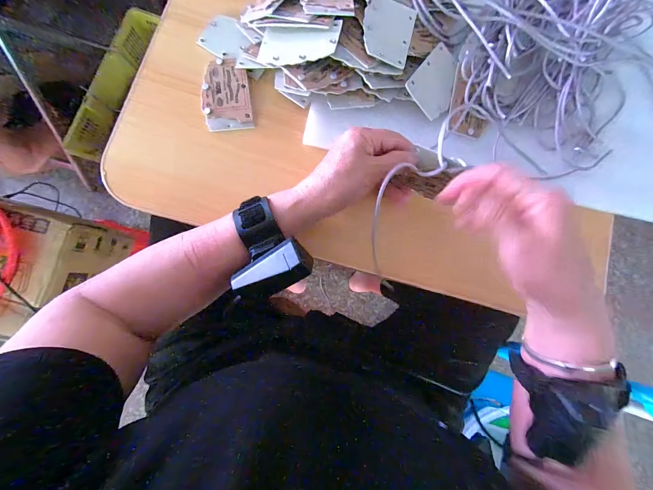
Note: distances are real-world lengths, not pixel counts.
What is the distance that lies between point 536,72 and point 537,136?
8.1 centimetres

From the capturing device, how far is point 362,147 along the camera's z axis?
26.0cm

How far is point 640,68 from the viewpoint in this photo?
0.37 m

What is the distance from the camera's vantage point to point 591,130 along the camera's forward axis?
34.3 cm

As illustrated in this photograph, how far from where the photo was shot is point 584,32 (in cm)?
32.8

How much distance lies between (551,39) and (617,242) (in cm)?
134.0

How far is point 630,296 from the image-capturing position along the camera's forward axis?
1176 mm

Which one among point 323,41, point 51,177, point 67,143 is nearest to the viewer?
point 323,41

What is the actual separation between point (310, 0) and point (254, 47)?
7.6 cm

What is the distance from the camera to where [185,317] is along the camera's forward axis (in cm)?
26.9

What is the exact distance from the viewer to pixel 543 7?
0.34 m

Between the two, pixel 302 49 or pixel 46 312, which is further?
pixel 302 49

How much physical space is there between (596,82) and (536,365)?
37.0 cm

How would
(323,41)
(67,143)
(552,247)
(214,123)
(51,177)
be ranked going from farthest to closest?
(51,177) → (67,143) → (214,123) → (323,41) → (552,247)

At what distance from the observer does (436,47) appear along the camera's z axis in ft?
1.08

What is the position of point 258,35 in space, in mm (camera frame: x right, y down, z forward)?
(-76, -233, 311)

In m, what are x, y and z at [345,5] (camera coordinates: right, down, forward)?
(0.020, -0.252, 0.294)

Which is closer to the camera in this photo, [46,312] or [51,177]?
[46,312]

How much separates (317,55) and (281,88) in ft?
0.17

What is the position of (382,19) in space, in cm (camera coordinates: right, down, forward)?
(6.2, -24.7, 30.7)

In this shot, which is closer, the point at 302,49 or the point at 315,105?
the point at 302,49

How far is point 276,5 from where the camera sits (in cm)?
29.1

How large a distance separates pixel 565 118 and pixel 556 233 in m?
0.23
